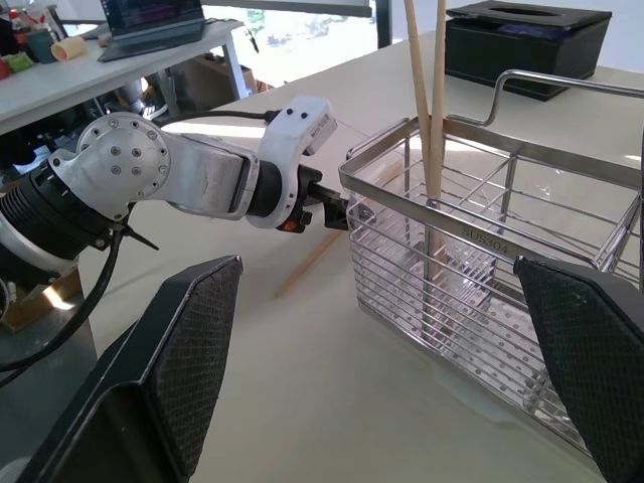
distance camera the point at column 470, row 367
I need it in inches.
about 10.8 in
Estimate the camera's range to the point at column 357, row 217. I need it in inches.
about 10.4 in
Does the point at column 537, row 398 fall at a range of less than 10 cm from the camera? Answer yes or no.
no
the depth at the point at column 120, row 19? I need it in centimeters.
about 128.5 cm
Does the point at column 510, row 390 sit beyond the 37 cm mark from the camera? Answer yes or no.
no
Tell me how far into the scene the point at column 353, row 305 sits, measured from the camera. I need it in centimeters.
about 33.8 cm
